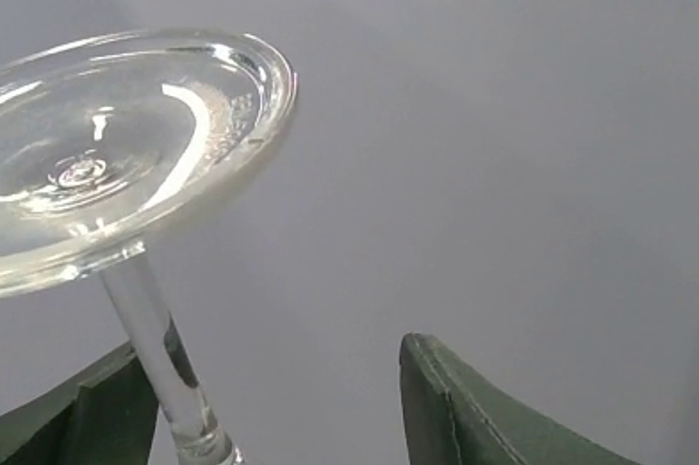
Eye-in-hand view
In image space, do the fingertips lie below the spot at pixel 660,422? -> no
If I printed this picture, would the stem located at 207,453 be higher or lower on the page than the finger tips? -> lower
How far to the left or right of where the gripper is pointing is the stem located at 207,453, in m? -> left 0.015
